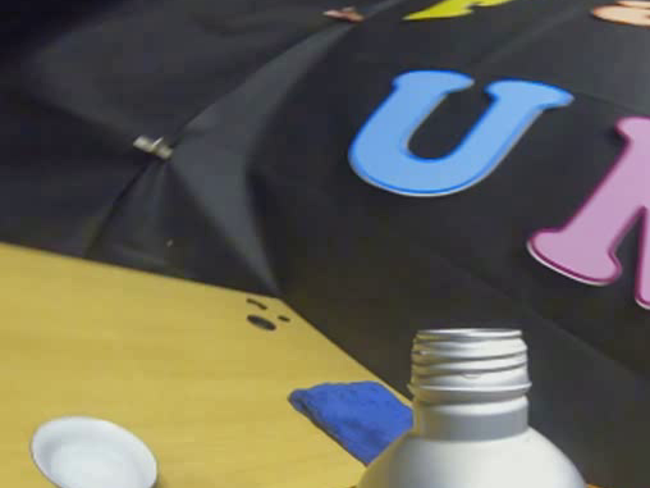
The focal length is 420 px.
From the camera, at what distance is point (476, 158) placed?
0.537 meters

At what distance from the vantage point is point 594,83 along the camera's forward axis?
0.451m

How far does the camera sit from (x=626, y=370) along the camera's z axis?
13.65 inches

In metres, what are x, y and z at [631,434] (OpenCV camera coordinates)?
(0.350, 0.245, 0.323)

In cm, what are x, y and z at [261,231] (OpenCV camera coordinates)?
(-11.7, -3.0, 74.6)

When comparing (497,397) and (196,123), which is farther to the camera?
(196,123)

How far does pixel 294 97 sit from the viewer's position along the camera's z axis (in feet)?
2.417

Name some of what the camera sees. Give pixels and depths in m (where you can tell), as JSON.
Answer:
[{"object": "white teacup", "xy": [92, 460]}, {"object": "silver water bottle", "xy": [471, 469]}, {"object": "folded blue towel", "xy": [355, 413], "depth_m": 0.416}]

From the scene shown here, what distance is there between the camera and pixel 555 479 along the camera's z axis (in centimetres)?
6.7

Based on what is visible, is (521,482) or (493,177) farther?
(493,177)

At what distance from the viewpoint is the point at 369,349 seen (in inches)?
24.69

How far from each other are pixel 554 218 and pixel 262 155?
0.522 m

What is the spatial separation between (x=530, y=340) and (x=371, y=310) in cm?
25.9

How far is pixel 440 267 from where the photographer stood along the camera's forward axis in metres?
0.553

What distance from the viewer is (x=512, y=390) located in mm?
80

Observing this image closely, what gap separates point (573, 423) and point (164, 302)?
61.9 cm

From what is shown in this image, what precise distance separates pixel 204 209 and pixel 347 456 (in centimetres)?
55.0
